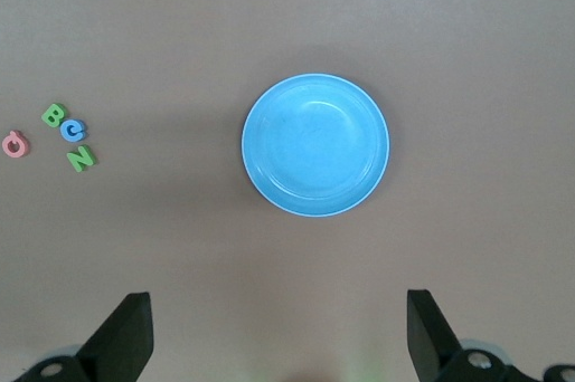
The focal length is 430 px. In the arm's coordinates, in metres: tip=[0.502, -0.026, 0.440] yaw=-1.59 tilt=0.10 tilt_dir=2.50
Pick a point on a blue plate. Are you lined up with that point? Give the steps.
Blue plate: pixel (317, 140)
Spot straight below the gripper: (315, 121)
Offset right in the image ≈ 0.001 m
Offset up in the image ≈ -0.026 m
Image right, in the arm's axes = (cos(yaw), sin(yaw)) = (cos(-1.59), sin(-1.59)) = (-0.019, -1.000)
Image up, in the arm's axes = (-sin(yaw), cos(yaw)) = (1.000, -0.019)
Move = offset right × image right + offset up × image up = 0.001 × (-0.019, -1.000) + (-0.026) × (1.000, -0.019) = (-0.026, -0.001) m
Target = tip + move = (0.502, -0.026) + (-0.026, -0.001) = (0.476, -0.027) m
Distance to move = √((-0.026)² + (-0.001)²) = 0.026 m
Lined up (within 0.02 m)? 0.026 ≥ 0.02, so no
